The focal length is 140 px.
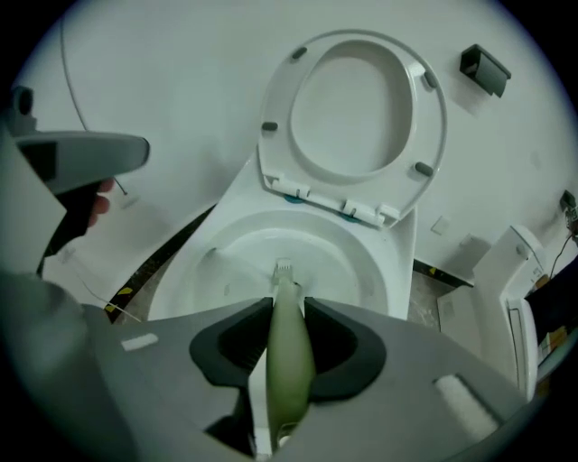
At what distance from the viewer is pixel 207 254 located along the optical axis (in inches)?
8.96

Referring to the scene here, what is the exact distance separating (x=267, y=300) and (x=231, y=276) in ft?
0.651

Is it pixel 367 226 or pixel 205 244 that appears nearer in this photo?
pixel 205 244

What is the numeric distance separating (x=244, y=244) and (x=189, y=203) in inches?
22.69

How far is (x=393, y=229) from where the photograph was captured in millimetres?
246

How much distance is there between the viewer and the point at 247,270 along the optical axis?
0.966 feet

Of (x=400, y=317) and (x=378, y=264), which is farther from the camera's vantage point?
(x=378, y=264)

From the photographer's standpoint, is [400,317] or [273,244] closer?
[400,317]

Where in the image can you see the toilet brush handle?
[290,356]

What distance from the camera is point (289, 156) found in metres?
0.266

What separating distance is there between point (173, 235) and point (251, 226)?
58.4cm

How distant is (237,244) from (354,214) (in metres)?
0.258

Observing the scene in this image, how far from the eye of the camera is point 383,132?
194mm

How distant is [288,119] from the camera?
22.7cm

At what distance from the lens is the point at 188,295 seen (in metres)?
0.175

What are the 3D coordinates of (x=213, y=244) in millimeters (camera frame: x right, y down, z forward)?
(-143, 27, 237)

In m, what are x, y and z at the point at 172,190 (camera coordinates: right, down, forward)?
(-0.553, -0.190, 0.512)

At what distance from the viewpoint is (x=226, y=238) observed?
263mm
